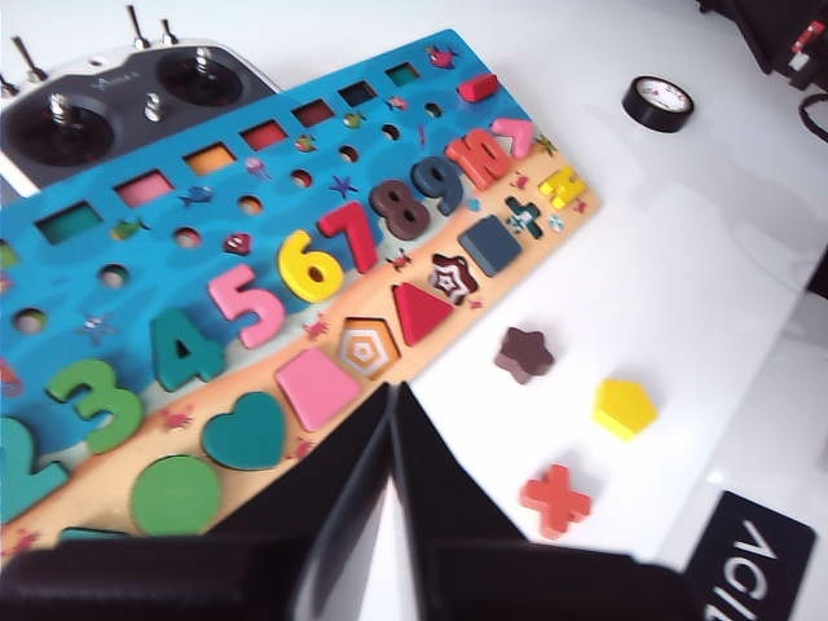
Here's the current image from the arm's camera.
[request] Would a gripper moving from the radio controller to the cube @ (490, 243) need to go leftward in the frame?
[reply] No.
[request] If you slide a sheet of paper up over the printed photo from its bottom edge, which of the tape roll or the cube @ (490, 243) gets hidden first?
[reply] The cube.
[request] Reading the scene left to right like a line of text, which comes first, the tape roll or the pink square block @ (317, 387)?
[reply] The pink square block.
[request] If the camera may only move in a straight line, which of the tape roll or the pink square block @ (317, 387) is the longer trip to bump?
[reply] The tape roll.
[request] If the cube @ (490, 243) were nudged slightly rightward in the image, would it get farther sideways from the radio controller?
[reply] Yes.
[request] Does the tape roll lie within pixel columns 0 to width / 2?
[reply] No.
